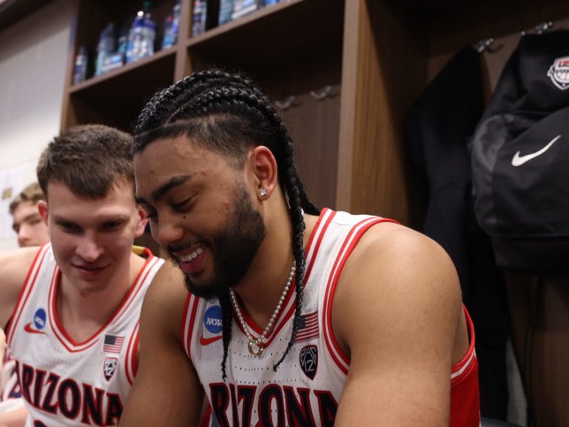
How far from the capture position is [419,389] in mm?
967

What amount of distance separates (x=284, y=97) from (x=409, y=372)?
1926 millimetres

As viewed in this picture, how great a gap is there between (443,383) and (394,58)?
148 cm

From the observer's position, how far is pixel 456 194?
6.91 feet

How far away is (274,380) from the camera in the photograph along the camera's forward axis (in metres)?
1.18

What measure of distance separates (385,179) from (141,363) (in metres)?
1.07

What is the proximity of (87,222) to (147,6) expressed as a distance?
1695mm

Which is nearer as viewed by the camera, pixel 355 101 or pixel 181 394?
pixel 181 394

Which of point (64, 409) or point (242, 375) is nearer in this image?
point (242, 375)

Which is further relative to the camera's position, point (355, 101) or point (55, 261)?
point (355, 101)

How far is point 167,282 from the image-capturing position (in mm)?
1383

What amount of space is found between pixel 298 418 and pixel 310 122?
1661mm

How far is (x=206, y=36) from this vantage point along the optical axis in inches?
101

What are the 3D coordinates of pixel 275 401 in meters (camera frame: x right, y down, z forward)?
(-0.01, 0.28, 1.18)

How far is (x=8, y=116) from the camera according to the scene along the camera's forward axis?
3.64m

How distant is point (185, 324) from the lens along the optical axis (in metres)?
1.31

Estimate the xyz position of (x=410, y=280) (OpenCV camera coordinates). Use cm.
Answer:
(16, 9, 105)

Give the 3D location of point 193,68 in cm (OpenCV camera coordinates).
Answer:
(-30, -48, 267)

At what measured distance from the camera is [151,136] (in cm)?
122

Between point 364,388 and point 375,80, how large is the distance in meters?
1.39

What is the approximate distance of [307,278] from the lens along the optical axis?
1.19 metres

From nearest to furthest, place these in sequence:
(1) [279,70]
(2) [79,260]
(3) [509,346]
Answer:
(2) [79,260], (3) [509,346], (1) [279,70]

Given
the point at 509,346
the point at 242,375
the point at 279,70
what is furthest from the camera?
the point at 279,70
